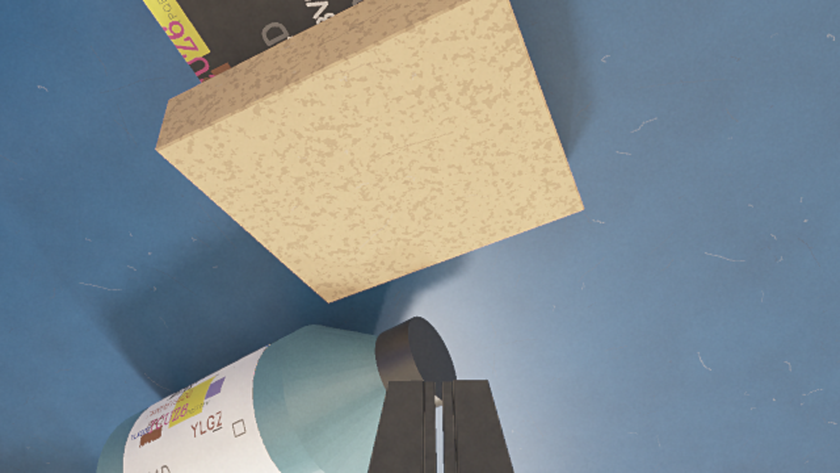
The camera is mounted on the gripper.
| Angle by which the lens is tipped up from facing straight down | 35 deg |
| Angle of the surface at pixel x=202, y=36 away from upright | 90 deg |
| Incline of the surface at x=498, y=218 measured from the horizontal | 16 deg |
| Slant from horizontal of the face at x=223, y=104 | 74 deg |
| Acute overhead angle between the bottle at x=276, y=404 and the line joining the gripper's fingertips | 32 deg |
